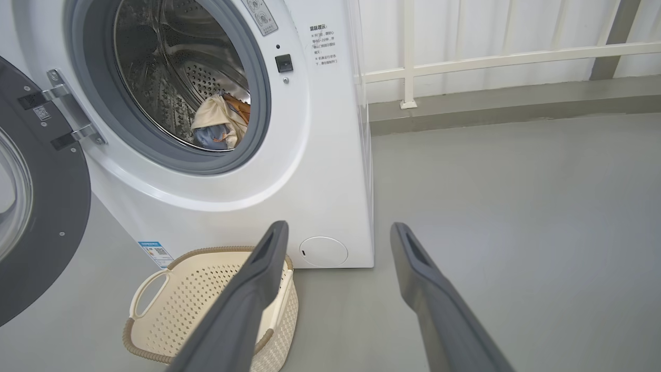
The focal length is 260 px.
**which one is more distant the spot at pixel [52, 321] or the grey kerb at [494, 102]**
grey kerb at [494, 102]

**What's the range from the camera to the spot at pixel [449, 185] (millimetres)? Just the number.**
789

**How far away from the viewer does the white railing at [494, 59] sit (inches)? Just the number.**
40.4

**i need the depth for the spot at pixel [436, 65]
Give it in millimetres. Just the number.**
1038

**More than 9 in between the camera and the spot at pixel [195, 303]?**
yes

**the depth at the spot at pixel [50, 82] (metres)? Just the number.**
0.398

